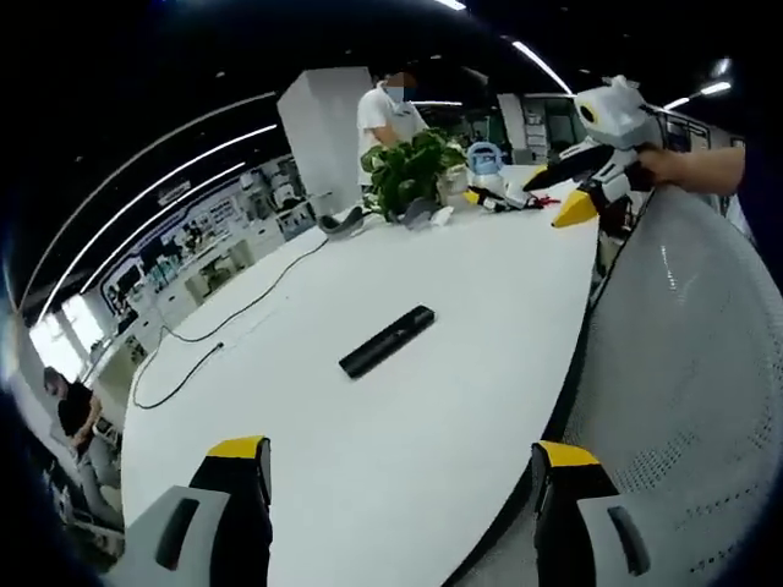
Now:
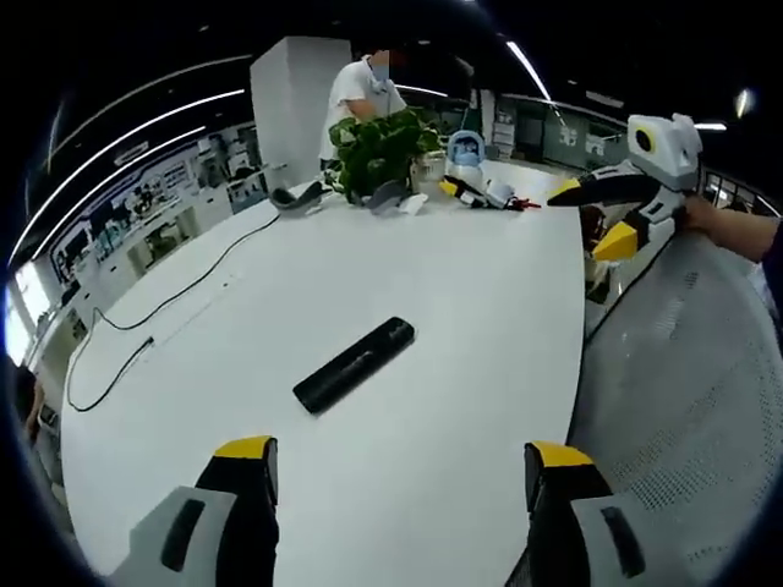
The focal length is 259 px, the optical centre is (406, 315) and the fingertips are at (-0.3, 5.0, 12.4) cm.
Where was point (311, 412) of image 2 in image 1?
[352, 377]
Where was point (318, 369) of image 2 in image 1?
[357, 349]
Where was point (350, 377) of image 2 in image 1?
[383, 350]
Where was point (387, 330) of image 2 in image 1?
[413, 315]
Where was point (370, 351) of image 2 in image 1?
[399, 331]
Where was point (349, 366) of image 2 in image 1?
[382, 342]
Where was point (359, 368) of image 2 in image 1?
[390, 343]
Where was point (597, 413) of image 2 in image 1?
[600, 381]
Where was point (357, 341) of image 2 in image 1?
[388, 326]
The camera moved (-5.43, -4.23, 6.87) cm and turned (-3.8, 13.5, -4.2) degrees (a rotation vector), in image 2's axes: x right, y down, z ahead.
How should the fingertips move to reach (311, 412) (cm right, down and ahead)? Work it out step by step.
Same point in image 1: (352, 377)
Lens distortion: too large to triangulate
Depth: about 22.4 cm
Right of the camera: about -9.1 cm
Down from the camera: about 9.3 cm
From the fingertips = (right, down, depth) - fingertips = (-9.1, 9.3, 22.4) - (-0.3, 5.0, 12.4) = (-8.8, 4.3, 10.0) cm
Between the fingers? no
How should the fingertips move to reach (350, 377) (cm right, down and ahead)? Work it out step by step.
Same point in image 1: (383, 350)
Lens distortion: small
Without the rotation = (383, 350) rotated by (3.8, -13.5, 4.2) degrees = (317, 330)
Shift in y = 330 - 377 = -47 px
Pixels from centre = 330 - 315 = 15 px
Depth = (focal length * move down - pixels from centre * move ahead) / shift = (259 * (-4.23) - 15 * 6.87) / (-47) = (-1095.57 - 103.05) / (-47) = -1198.62 / (-47) = 25.5 cm
Right of the camera: about -5.7 cm
Down from the camera: about 6.3 cm
From the fingertips = (right, down, depth) - fingertips = (-5.7, 6.3, 25.5) - (-0.3, 5.0, 12.4) = (-5.4, 1.3, 13.1) cm
Between the fingers? no
